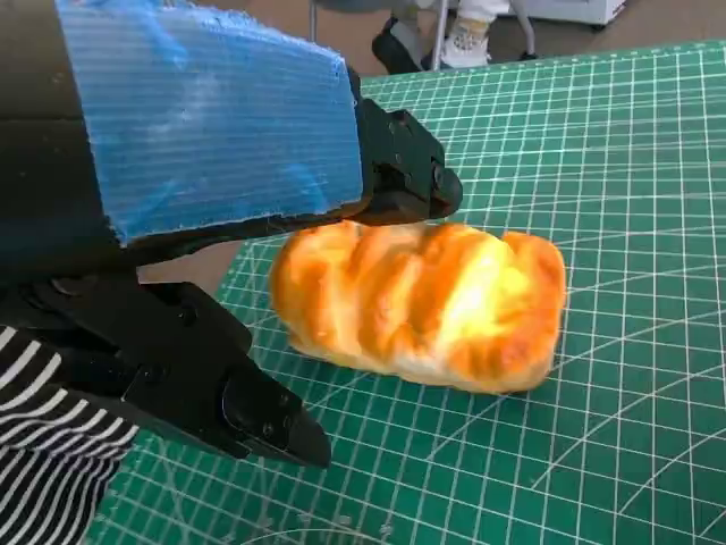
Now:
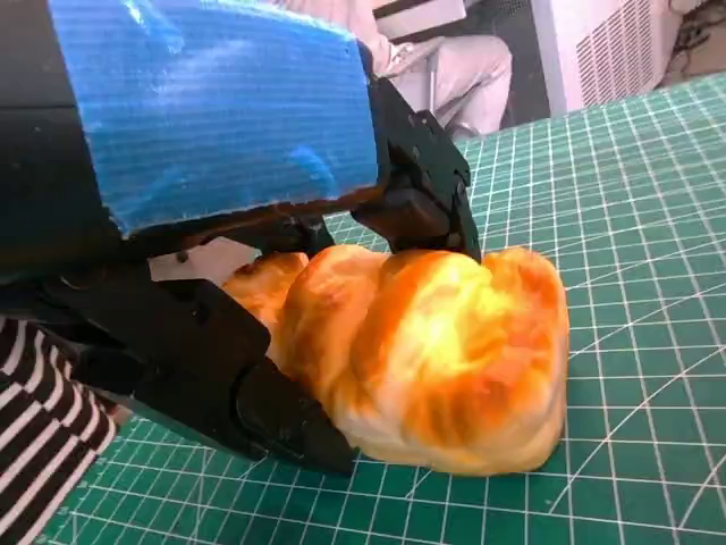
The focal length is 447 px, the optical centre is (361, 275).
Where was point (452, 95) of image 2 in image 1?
out of view
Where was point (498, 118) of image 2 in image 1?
out of view
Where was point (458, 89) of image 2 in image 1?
out of view
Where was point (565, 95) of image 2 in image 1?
out of view
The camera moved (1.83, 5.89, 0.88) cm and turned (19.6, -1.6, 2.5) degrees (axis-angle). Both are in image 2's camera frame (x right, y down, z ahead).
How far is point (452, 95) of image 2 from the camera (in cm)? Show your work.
In image 1: out of view, so can't triangulate
Depth ≈ 118.4 cm
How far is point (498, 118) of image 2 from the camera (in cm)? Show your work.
In image 1: out of view, so can't triangulate
Depth ≈ 128.9 cm
